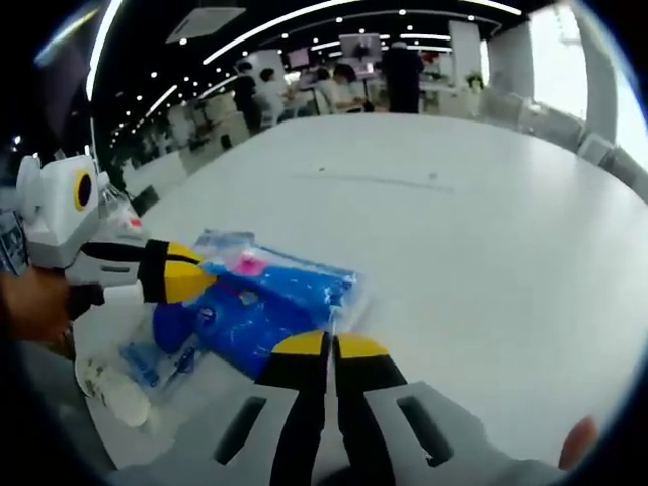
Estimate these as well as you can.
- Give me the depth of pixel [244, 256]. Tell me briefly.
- The range from the camera to pixel [244, 256] is 0.186 m.
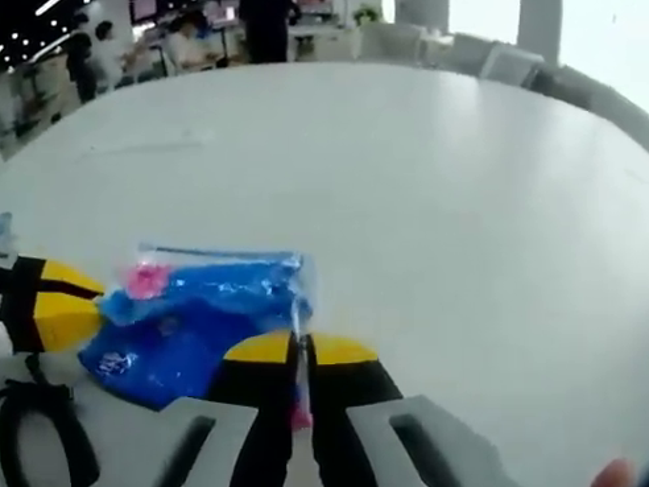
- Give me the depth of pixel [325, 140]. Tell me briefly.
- The range from the camera to pixel [325, 140] is 0.316 m.
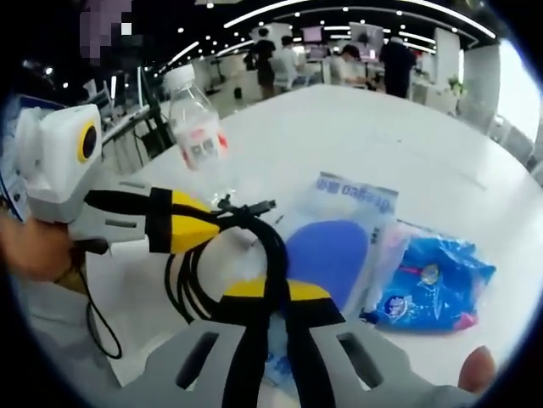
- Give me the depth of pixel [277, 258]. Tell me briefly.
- The range from the camera to pixel [277, 258] is 0.134 m.
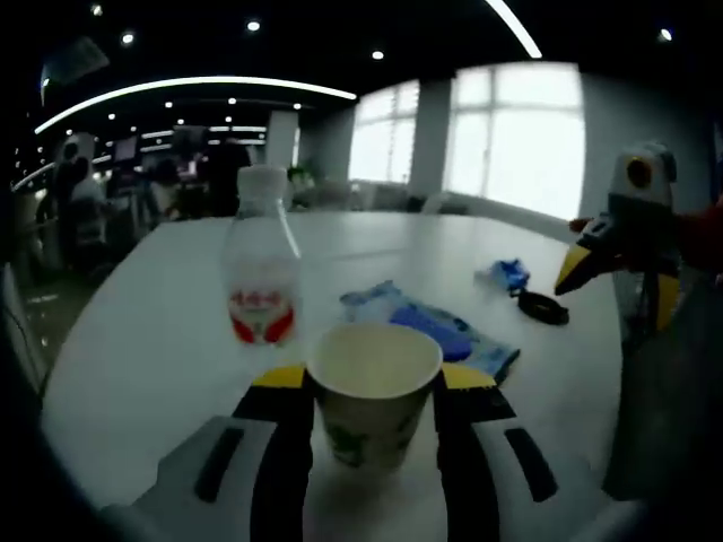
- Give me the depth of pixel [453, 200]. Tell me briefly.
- The range from the camera to pixel [453, 200] is 2.829 m.
